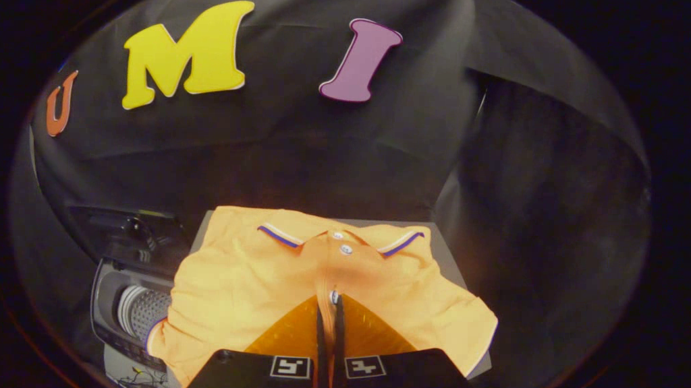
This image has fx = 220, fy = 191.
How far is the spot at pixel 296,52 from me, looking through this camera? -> 363 mm
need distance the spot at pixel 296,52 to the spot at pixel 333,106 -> 182 mm
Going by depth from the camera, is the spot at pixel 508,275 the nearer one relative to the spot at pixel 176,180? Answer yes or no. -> Yes
